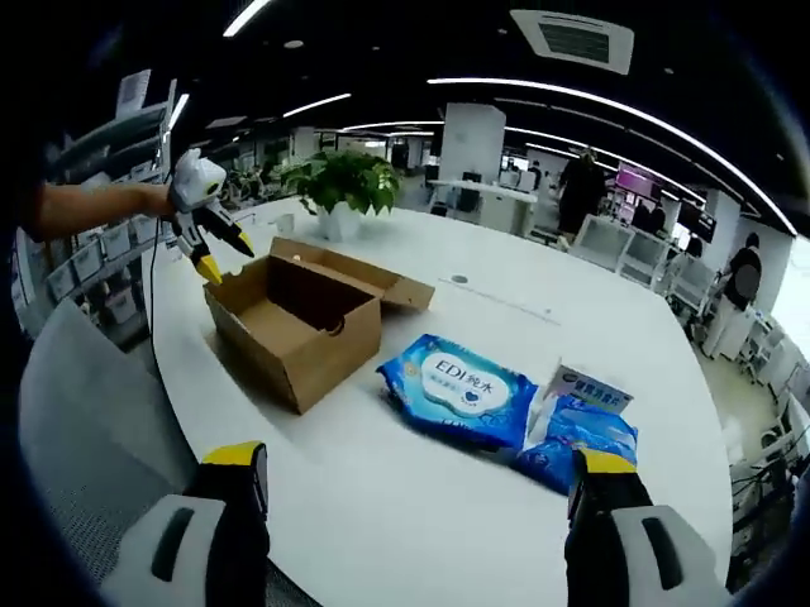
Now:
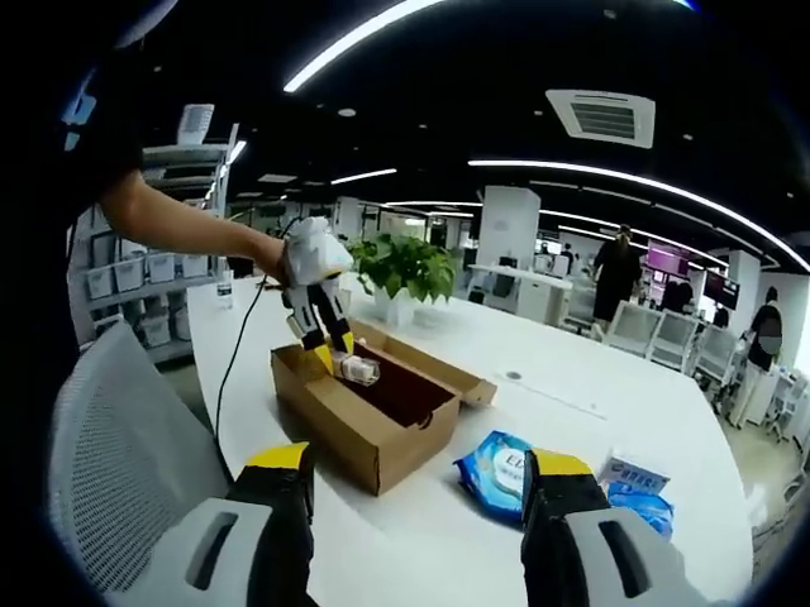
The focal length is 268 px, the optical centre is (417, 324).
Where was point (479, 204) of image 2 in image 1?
[440, 122]
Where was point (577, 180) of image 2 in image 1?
[545, 98]
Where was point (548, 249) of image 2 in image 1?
[515, 166]
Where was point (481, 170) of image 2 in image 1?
[441, 87]
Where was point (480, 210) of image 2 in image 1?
[441, 128]
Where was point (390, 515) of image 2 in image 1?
[312, 432]
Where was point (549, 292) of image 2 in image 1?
[514, 205]
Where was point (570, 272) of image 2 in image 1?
[537, 188]
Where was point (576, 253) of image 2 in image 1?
[545, 170]
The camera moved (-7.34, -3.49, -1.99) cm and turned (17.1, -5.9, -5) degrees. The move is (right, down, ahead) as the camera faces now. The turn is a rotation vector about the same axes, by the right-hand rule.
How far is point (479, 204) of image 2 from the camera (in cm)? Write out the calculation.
In image 1: (440, 122)
Lens distortion: too large to triangulate
Depth by eye ≈ 533.4 cm
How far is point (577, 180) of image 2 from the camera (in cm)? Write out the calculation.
In image 1: (545, 98)
Lens distortion: too large to triangulate
Depth by eye ≈ 395.4 cm
